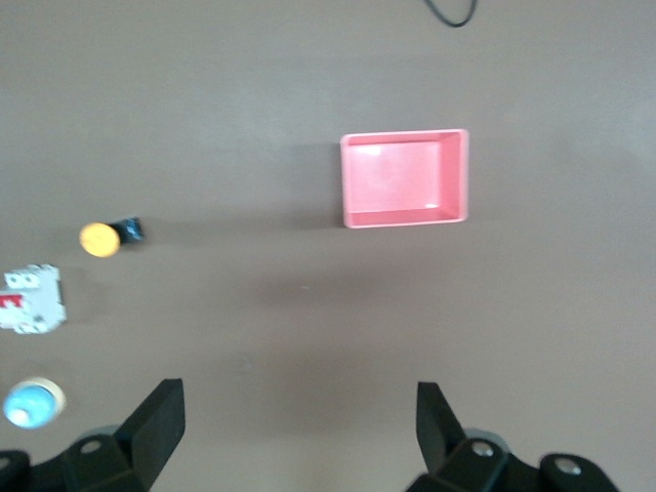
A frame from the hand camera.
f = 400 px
Should a centred tool travel away from or towards the right side of the frame to grab the yellow button at (98, 240)? -> away from
Does dragging the yellow button at (98, 240) leftward take it away from the middle of the image? -> yes
